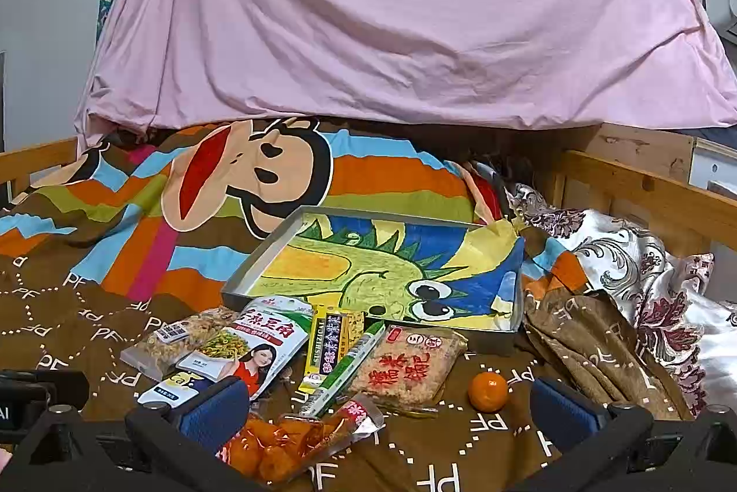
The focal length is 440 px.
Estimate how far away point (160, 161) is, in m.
0.75
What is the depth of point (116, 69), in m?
0.81
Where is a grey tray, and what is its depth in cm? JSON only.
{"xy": [245, 272], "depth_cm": 55.8}
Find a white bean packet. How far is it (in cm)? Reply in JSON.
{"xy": [251, 345], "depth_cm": 39.3}
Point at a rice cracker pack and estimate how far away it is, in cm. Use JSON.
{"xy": [408, 365], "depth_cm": 37.6}
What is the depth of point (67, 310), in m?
0.40
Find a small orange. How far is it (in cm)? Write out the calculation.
Location: (488, 390)
Edge pixels: (467, 392), (509, 392)
Apparent span = 509 - 467 = 42 px
True span: about 3.6 cm
Depth = focal length * true span / apparent span = 440 * 3.6 / 42 = 37.7 cm
